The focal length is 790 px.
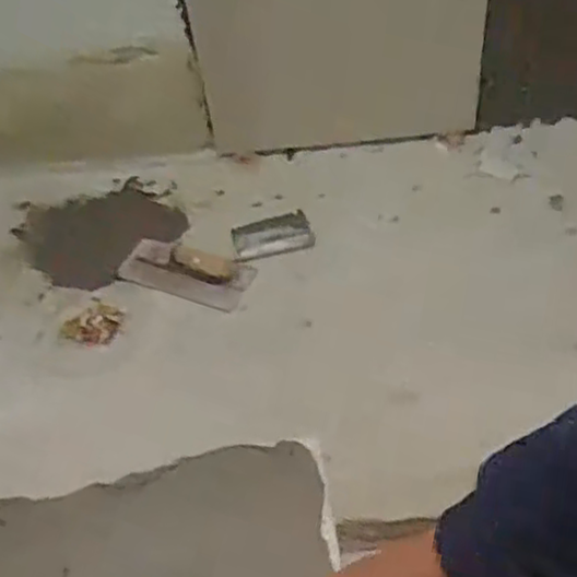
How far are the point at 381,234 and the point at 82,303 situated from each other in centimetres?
64.1

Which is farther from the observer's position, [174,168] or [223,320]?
[174,168]

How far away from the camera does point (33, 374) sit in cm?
153.0

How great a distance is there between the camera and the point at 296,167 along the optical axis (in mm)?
1695

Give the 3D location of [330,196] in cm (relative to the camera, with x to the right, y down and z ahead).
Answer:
(9.1, -19.9, 169.6)

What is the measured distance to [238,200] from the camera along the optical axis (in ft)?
5.62

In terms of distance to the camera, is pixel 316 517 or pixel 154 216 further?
pixel 154 216

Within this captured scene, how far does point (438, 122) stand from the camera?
1.75 m

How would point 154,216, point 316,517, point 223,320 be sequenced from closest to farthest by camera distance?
point 316,517 → point 223,320 → point 154,216

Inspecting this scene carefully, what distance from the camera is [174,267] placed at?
5.371ft

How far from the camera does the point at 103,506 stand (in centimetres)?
82.2

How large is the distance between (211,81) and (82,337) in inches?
25.58

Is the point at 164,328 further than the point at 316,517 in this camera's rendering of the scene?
Yes

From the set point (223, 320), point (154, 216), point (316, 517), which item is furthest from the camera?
point (154, 216)

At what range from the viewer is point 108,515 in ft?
2.68

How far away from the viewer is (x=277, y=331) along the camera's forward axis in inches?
59.96

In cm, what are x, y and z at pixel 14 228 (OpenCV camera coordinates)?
(-63.2, -13.8, 185.6)

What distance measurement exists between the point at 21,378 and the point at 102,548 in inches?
31.57

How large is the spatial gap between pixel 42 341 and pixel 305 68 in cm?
80.0

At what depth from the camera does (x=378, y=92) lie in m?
1.73

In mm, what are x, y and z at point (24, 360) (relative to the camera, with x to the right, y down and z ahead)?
(-504, 137, 1540)

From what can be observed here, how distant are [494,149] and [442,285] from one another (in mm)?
346

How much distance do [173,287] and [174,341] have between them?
0.373ft
